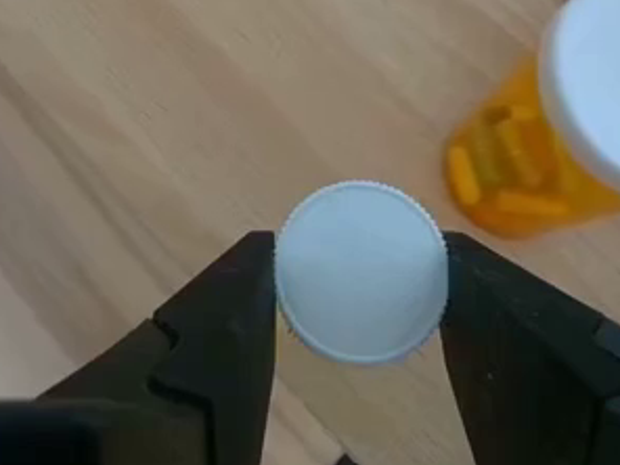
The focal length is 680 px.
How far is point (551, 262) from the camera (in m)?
0.181
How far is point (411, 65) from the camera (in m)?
0.193
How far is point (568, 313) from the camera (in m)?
0.075
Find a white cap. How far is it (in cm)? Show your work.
Location: (361, 252)
Endpoints: (361, 181), (361, 363)
Size in the image = 363 - 181 = 182 px
True size ≈ 2.7 cm
Distance from the camera = focal length · true size / size in the image = 680 · 2.7 / 182 = 10.1 cm
